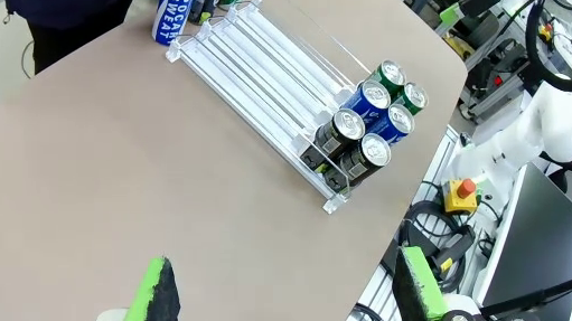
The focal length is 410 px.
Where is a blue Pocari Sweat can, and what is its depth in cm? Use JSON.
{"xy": [368, 102], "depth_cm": 59.0}
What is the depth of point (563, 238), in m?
0.970
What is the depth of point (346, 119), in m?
0.569
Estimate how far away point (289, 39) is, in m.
0.789
